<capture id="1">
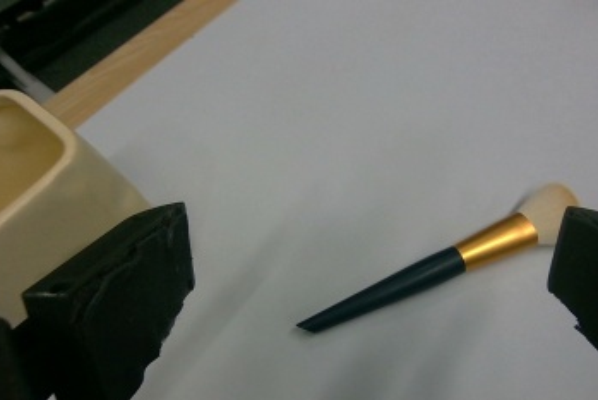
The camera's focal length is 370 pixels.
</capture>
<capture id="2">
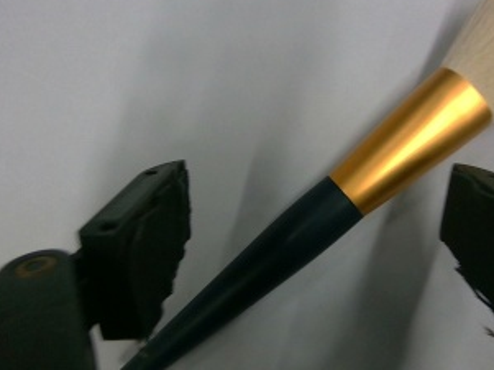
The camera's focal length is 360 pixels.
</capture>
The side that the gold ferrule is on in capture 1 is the right.
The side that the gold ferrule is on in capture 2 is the right.
